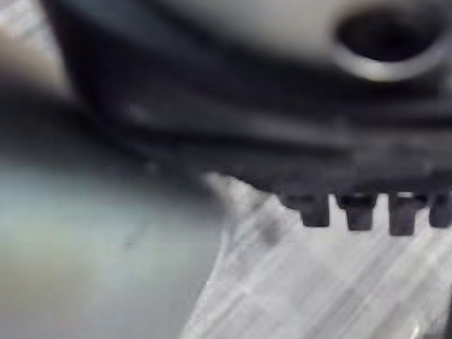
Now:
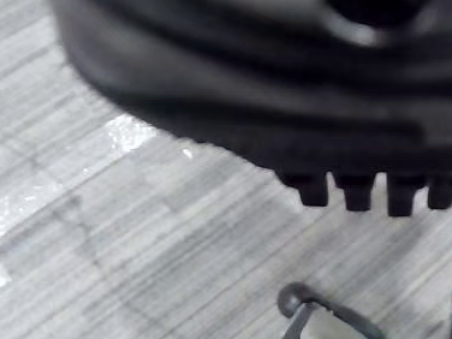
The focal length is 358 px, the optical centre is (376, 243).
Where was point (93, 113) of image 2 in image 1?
out of view
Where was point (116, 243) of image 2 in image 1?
out of view
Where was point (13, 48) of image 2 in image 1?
out of view
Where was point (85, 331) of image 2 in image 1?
out of view
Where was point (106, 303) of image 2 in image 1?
out of view
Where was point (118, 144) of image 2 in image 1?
out of view
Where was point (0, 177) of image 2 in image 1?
out of view
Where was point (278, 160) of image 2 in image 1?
on the gripper
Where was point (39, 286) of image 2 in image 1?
out of view
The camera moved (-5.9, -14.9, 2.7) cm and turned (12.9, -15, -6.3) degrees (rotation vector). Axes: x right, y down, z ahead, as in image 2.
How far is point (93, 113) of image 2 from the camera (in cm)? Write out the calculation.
In image 1: out of view, so can't triangulate
Depth by eye ≈ 57.0 cm
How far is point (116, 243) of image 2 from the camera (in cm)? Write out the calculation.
In image 1: out of view, so can't triangulate
Depth by eye ≈ 55.7 cm
